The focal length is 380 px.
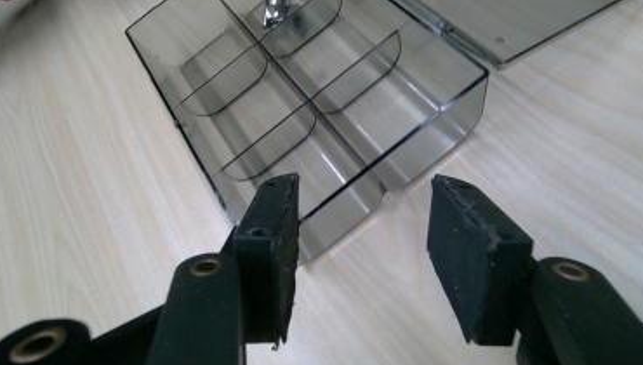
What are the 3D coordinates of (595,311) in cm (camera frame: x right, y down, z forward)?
(4.2, 2.0, 5.7)

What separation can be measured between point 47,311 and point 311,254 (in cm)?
17.6

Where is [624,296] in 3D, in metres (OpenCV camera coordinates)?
(0.121, 0.045, 0.148)

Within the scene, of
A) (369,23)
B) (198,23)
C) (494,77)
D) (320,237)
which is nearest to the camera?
(320,237)

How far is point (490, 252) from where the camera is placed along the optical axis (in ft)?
0.223

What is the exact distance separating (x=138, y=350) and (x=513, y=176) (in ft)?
0.559

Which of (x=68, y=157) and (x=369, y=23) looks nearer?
(x=369, y=23)

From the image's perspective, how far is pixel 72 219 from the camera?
25.6cm

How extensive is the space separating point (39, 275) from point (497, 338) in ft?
0.921

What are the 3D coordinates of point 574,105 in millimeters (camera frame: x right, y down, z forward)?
(124, -38, 180)

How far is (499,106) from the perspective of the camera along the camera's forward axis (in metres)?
0.192

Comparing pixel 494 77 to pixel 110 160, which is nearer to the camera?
pixel 494 77

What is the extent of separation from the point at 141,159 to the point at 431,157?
19.1 centimetres

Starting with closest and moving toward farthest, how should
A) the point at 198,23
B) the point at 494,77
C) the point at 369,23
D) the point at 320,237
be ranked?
the point at 320,237 < the point at 494,77 < the point at 369,23 < the point at 198,23

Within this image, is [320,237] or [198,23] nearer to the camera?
[320,237]

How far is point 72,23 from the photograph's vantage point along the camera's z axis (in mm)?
346

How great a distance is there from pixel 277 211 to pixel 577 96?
6.90 inches

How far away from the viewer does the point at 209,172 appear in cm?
17.9

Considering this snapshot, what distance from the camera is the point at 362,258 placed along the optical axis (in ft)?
0.611

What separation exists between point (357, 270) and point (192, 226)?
4.04 inches

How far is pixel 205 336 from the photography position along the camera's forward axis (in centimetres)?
5.4

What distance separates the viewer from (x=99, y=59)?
31.2 cm

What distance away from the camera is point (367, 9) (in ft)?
0.788
